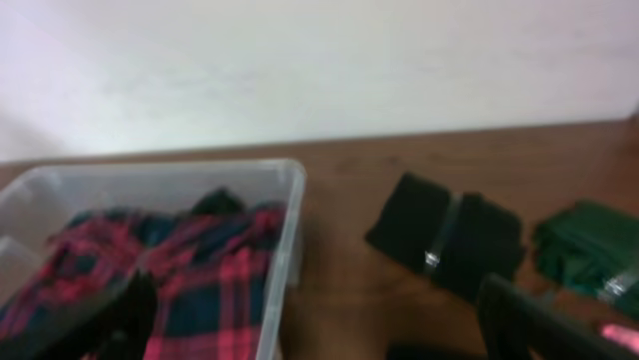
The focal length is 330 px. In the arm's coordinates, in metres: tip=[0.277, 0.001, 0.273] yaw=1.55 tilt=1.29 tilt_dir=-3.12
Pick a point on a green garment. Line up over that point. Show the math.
Green garment: pixel (586, 239)
Where the gripper would land: below the picture
Offset right in the picture: about 0.266 m
Offset up in the picture: about 0.181 m
Picture right, in the arm's axes = (cos(yaw), sin(yaw)) = (cos(1.55), sin(1.55)) = (0.021, 1.000)
Picture up, in the arm's axes = (-sin(yaw), cos(yaw)) = (-1.000, 0.021)
Move = offset right * picture right + offset up * picture up = 0.266 * (0.021, 1.000) + 0.181 * (-1.000, 0.021) = (-0.175, 0.270) m
New position = tip + move = (0.277, 0.001) + (-0.175, 0.270) = (0.102, 0.271) m
Length of the move = sqrt((-0.175)^2 + 0.270^2) = 0.322 m
Lined up already (within 0.02 m)? 0.322 >= 0.02, so no
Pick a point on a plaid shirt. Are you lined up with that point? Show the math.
Plaid shirt: pixel (203, 253)
Where the gripper would land: below the picture
Offset right in the picture: about -0.145 m
Offset up in the picture: about 0.151 m
Picture right, in the arm's axes = (cos(yaw), sin(yaw)) = (cos(1.55), sin(1.55)) = (0.021, 1.000)
Picture up, in the arm's axes = (-sin(yaw), cos(yaw)) = (-1.000, 0.021)
Move = offset right * picture right + offset up * picture up = -0.145 * (0.021, 1.000) + 0.151 * (-1.000, 0.021) = (-0.154, -0.142) m
New position = tip + move = (0.277, 0.001) + (-0.154, -0.142) = (0.123, -0.141) m
Length of the move = sqrt((-0.154)^2 + (-0.142)^2) = 0.209 m
Lined up (within 0.02 m)? 0.209 >= 0.02, so no
